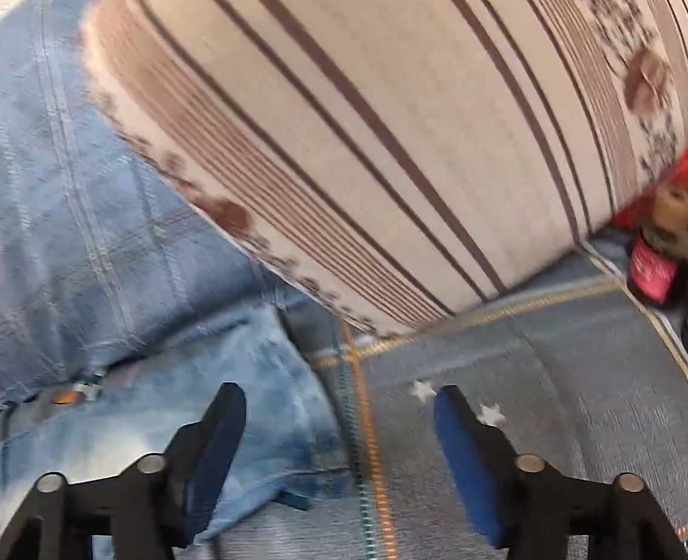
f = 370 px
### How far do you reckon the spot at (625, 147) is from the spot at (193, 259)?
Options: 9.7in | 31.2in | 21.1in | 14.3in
14.3in

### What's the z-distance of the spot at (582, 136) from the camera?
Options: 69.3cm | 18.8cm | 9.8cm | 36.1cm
18.8cm

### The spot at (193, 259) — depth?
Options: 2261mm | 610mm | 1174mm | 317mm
317mm

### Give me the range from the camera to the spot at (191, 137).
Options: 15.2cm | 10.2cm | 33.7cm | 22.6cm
15.2cm

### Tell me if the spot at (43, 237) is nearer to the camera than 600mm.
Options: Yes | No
Yes

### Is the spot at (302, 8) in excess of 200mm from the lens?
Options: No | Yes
No

